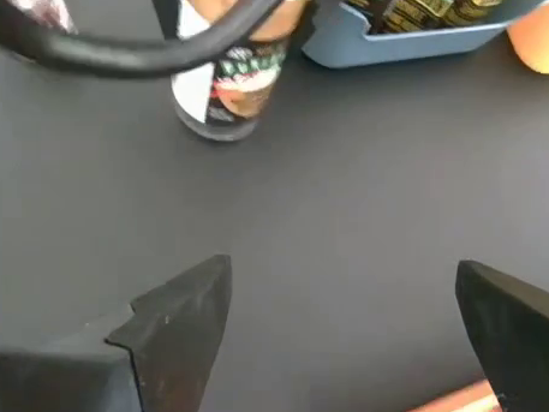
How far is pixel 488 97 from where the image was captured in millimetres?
332

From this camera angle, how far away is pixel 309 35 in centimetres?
21.5

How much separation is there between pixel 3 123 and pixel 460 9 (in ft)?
1.068

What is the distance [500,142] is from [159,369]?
343mm

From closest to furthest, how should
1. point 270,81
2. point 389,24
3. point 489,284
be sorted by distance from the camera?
point 489,284 < point 270,81 < point 389,24

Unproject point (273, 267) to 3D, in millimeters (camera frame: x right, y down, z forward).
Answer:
(0, 41, 261)

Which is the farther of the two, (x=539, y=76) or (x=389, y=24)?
(x=539, y=76)

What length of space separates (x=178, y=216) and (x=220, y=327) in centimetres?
17.4

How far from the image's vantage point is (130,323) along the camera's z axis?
0.068 metres

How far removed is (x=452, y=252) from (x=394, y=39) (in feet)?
0.535

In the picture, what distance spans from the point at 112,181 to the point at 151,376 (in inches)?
8.60

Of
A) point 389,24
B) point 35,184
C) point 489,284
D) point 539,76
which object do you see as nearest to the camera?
point 489,284

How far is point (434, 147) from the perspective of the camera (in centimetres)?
30.8

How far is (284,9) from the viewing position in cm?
17.7

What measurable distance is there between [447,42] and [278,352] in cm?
26.5

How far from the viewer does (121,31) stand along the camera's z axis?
292 millimetres

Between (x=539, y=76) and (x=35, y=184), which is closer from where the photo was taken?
(x=35, y=184)

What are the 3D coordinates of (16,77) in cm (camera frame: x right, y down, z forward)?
(-16.8, -8.4, 27.1)

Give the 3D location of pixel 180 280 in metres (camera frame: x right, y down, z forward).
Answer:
(-0.020, 0.016, 0.088)

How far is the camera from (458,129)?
1.042ft

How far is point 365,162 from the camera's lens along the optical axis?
29.4cm

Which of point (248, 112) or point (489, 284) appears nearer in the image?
point (489, 284)

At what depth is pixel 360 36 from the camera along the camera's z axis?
0.265 metres
